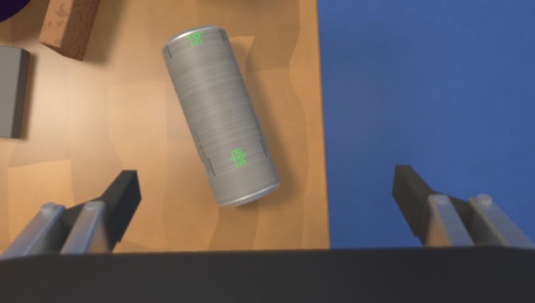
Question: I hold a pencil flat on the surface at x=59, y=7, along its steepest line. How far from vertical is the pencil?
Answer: 90°

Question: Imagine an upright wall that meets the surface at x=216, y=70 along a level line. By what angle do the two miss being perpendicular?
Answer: 19°

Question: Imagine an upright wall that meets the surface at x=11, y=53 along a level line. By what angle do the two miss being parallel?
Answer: 90°

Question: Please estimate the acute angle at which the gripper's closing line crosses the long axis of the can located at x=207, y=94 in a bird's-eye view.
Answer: 71°

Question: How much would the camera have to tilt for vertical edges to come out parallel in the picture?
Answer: 86°

